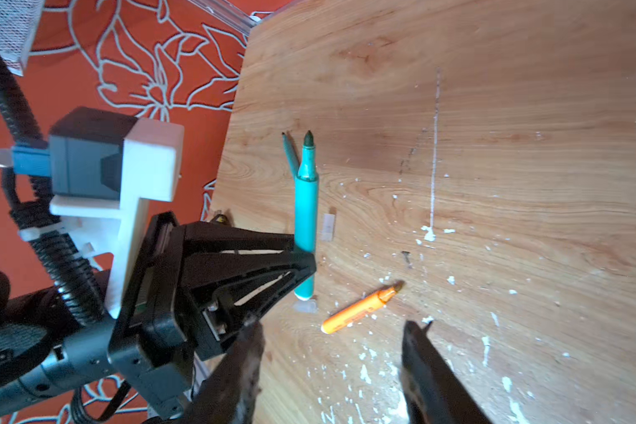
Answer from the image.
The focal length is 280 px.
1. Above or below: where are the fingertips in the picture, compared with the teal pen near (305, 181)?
below
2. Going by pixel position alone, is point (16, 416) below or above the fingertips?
below
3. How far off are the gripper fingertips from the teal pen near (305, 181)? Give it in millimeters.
87 mm
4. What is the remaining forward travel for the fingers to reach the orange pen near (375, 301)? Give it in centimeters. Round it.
15 cm
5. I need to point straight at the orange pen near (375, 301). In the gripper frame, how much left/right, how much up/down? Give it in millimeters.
right: 51 mm; down: 164 mm
